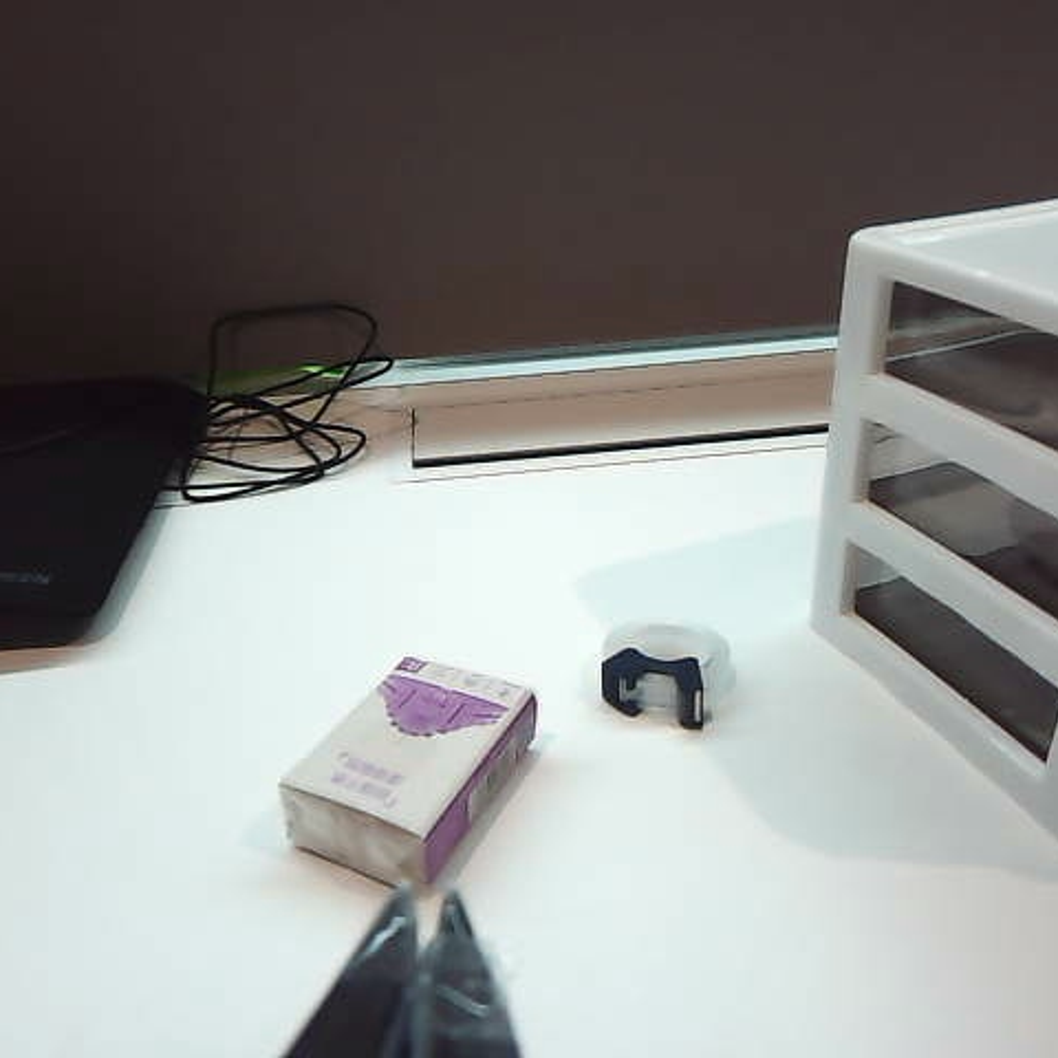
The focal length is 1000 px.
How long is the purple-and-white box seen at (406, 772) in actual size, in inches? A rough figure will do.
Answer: 3 in
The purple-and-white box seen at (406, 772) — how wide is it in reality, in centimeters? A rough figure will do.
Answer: 5 cm
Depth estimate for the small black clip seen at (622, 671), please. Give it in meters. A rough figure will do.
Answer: 0.37 m
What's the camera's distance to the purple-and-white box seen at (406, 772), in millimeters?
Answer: 308 mm
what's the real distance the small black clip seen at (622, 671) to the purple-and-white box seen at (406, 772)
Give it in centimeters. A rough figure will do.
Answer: 10 cm
